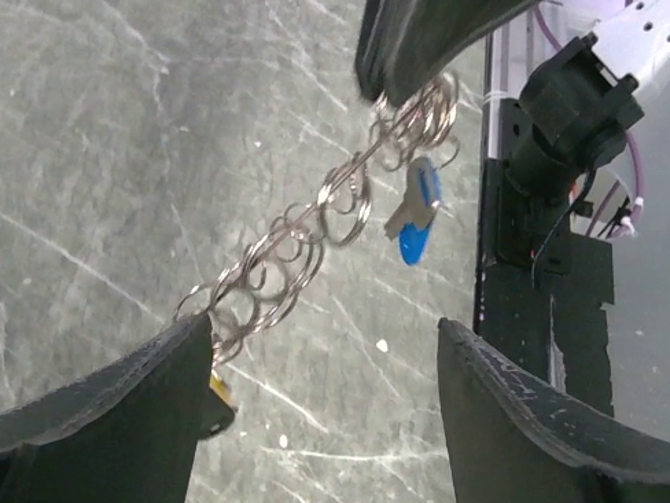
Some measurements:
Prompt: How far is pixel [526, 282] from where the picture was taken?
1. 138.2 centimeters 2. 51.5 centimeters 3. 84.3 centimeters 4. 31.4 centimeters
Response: 2

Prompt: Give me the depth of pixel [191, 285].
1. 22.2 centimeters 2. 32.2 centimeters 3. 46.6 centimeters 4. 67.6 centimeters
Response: 3

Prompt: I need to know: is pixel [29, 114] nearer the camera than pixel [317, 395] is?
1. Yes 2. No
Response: 2

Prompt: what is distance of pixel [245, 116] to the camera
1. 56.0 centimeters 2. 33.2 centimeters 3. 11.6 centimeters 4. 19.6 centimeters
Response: 1

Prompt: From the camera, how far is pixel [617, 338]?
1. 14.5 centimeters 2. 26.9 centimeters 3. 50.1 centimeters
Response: 3

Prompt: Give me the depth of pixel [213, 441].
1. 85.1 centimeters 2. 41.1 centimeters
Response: 2

